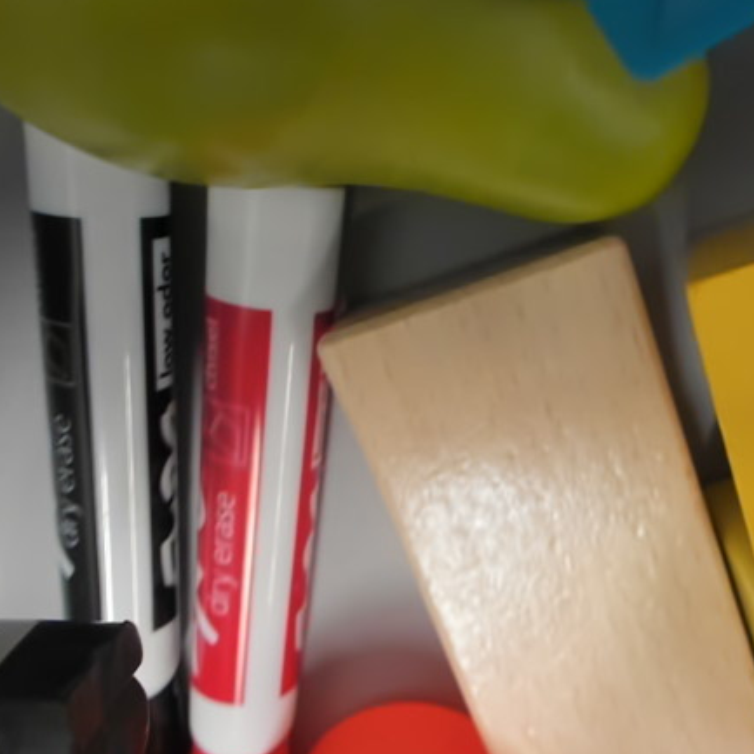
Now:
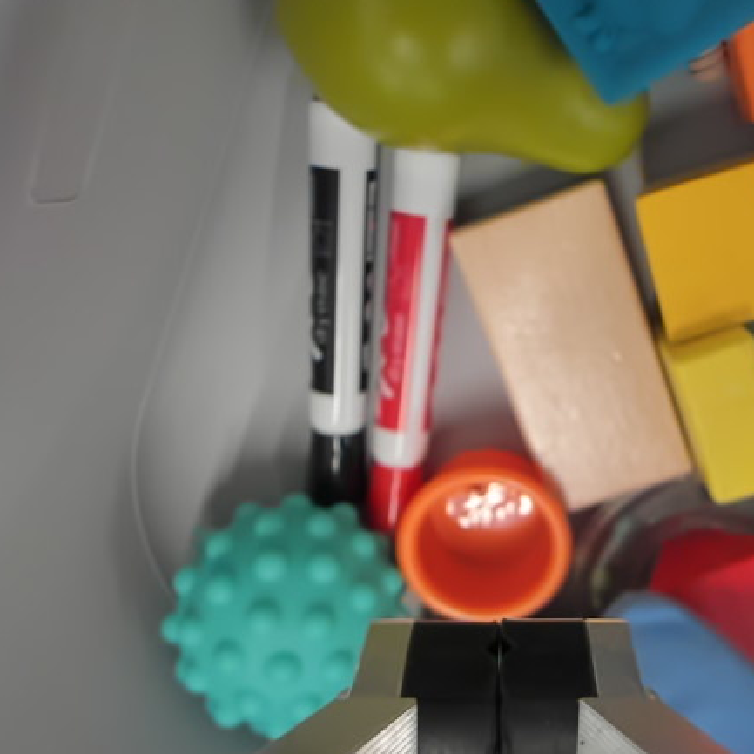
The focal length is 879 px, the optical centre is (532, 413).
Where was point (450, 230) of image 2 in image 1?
[321, 333]
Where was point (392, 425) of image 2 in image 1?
[222, 693]
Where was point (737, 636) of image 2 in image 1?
out of view
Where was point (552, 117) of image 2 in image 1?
[520, 108]
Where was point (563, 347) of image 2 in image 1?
[544, 555]
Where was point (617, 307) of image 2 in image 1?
[648, 481]
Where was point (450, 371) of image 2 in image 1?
[337, 573]
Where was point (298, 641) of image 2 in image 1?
out of view
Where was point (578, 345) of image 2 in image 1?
[574, 552]
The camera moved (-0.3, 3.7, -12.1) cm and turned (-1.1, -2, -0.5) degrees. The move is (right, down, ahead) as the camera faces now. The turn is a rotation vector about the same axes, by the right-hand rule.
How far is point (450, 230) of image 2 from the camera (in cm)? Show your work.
Match in image 1: (321, 333)
Lens distortion: small
With the camera's turn undone = (321, 333) rotated by (1.1, 2, 0.5) degrees = (354, 315)
Parallax in x = 354 − 450 = -96 px
Pixels from centre = 354 − 532 = -178 px
Depth = (focal length × move right − pixels from centre × move ahead) ÷ parallax = (879 × (-0.3) − (-178) × (-12.1)) ÷ (-96) = (-263.7 − 2153.8) ÷ (-96) = -2417.5 ÷ (-96) = 25.2 cm
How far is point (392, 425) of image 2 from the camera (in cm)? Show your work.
Match in image 1: (222, 693)
Lens distortion: small
With the camera's turn undone = (222, 693) rotated by (1.1, 2, 0.5) degrees = (255, 669)
Parallax in y = 669 − 425 = 244 px
Pixels from centre = 669 − 413 = 256 px
Depth = (focal length × move down − pixels from centre × move ahead) ÷ parallax = (879 × 3.7 − 256 × (-12.1)) ÷ 244 = (3252.3 − (-3097.6)) ÷ 244 = 6349.9 ÷ 244 = 26.0 cm
